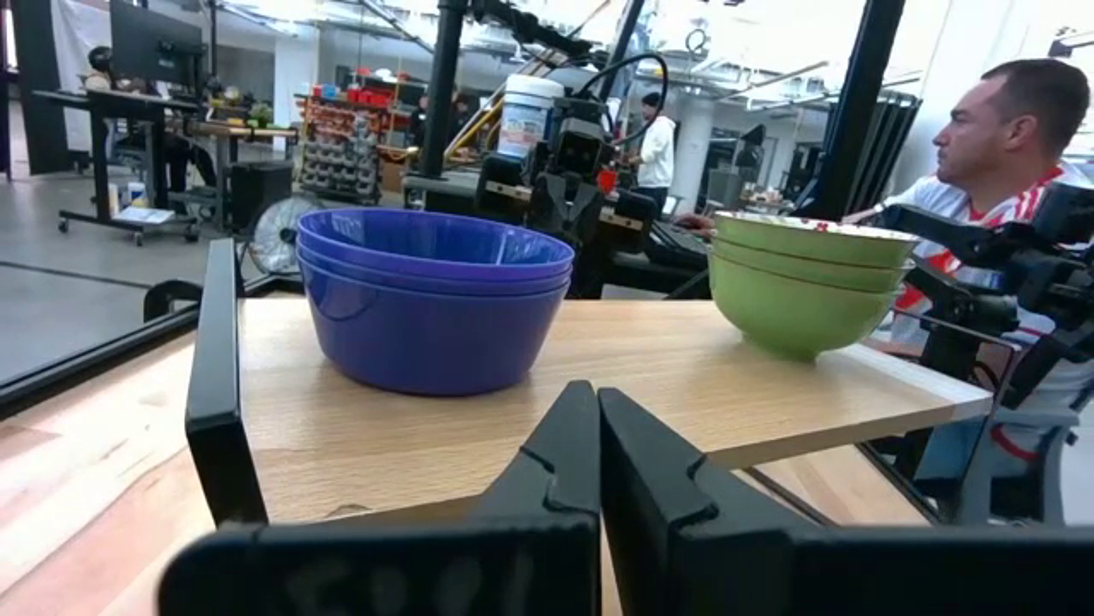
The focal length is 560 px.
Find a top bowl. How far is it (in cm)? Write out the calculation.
Pixel: (823, 240)
Endpoints: (717, 225), (908, 253)
Apparent size = sqrt((908 - 717)^2 + (253 - 225)^2) = 193 px
True size: about 11.6 cm
Depth = focal length * true size / apparent size = 560 * 11.6 / 193 = 33.7 cm
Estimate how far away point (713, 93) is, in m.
3.920
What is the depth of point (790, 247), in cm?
33.7
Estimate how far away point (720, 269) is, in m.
0.397
